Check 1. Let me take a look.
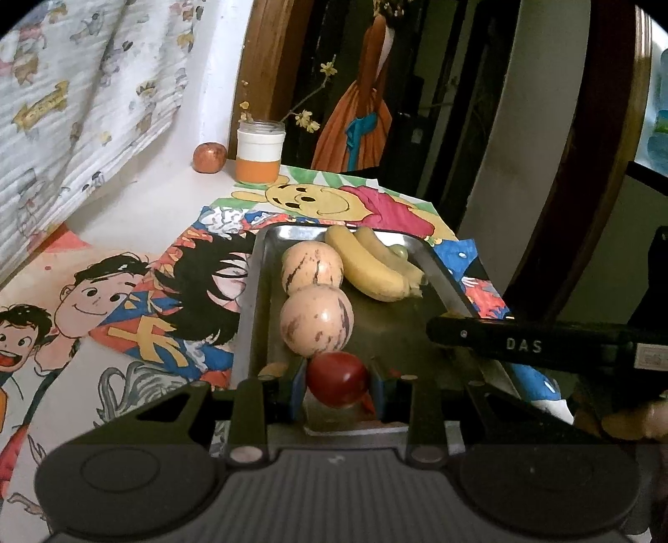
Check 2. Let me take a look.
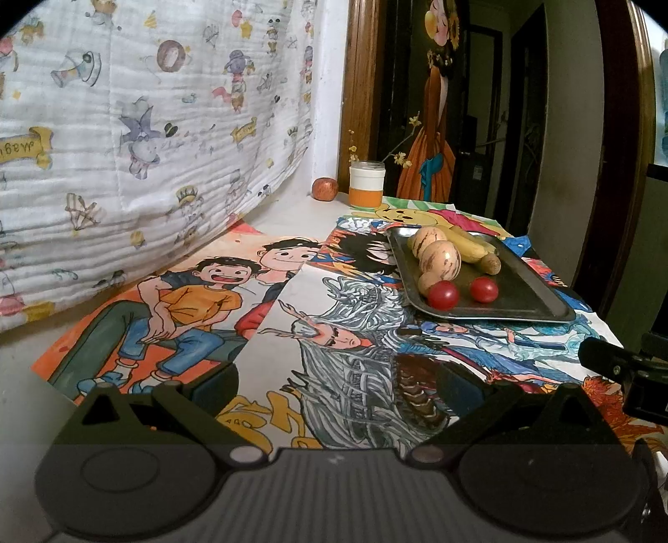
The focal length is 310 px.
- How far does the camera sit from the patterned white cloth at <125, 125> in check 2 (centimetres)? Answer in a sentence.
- The depth is 18.3 centimeters.
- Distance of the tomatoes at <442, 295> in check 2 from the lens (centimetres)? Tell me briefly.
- 28.2 centimeters.
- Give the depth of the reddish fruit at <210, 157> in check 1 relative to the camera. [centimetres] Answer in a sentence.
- It's about 49.0 centimeters away.
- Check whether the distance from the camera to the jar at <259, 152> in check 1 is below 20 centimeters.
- no
